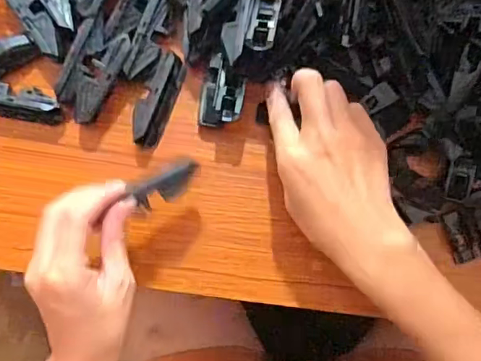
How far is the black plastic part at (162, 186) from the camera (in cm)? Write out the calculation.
Opposite edges: (126, 197), (197, 162)
Actual span: about 5.3 cm
Apparent span = sqrt((197 - 126)^2 + (197 - 162)^2) = 79 px
Focal length: about 490 px
Depth = focal length * actual span / apparent span = 490 * 5.3 / 79 = 32.9 cm
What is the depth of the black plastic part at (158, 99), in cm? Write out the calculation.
Opposite edges: (174, 53), (138, 146)
Actual span: about 7.5 cm
Apparent span = sqrt((174 - 138)^2 + (146 - 53)^2) = 100 px
Depth = focal length * actual span / apparent span = 490 * 7.5 / 100 = 36.8 cm
